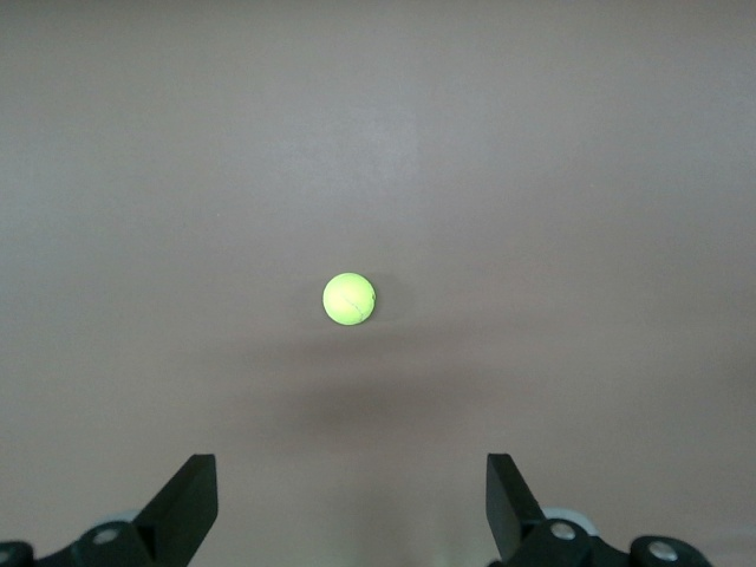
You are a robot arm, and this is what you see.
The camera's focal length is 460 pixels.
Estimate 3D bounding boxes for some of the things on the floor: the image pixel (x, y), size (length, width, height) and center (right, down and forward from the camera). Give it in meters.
yellow-green tennis ball: [349, 298], [0.063, 0.062, 0.051], [-0.036, 0.017, 0.581] m

